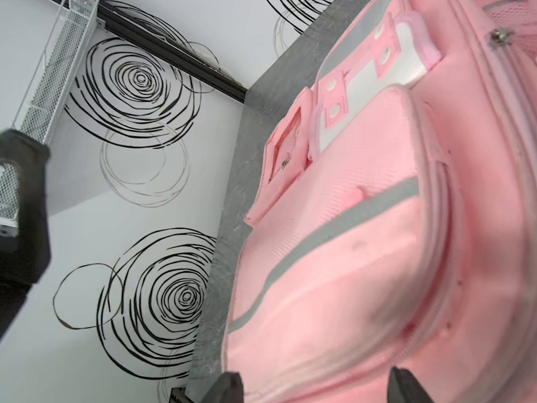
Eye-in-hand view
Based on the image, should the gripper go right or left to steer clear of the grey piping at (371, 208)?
left
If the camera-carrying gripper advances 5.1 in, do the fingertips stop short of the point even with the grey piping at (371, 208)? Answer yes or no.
no
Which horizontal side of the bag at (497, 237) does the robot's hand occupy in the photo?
left
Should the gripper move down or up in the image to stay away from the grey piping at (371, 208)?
down
